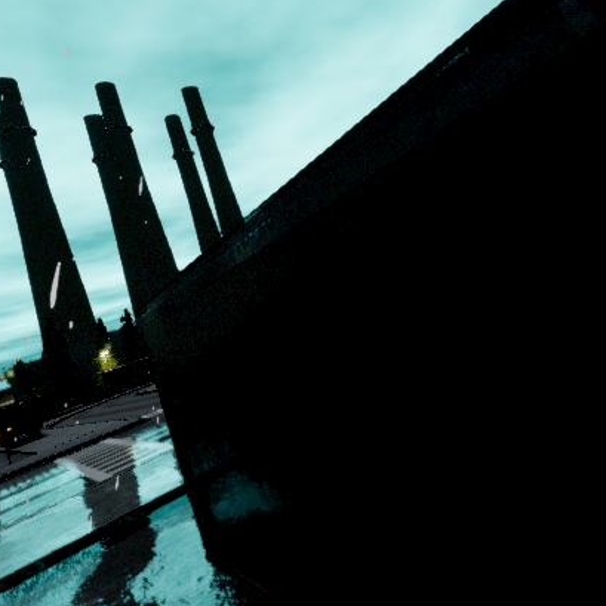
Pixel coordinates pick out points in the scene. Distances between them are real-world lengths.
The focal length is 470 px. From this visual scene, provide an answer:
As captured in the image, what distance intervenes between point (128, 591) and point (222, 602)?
2437mm

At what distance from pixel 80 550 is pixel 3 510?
377 inches

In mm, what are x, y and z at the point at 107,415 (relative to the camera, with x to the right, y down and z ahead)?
(-18939, 10716, 51699)

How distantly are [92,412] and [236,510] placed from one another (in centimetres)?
6973

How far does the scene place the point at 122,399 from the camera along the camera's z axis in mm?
77030

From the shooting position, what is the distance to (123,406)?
57126mm

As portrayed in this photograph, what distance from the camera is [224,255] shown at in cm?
331

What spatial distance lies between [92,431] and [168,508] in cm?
2572

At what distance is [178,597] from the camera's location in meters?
7.81

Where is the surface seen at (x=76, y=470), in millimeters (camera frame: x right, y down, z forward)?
(-9457, 6942, 22674)

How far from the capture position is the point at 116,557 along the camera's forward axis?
34.6 ft

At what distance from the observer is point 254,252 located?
9.66ft

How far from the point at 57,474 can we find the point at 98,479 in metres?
6.10

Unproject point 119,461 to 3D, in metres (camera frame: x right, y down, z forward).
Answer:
(-7.11, 6.13, 20.86)

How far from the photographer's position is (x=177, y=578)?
8.48 m

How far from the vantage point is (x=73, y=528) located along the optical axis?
12139mm

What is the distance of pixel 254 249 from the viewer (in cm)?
293
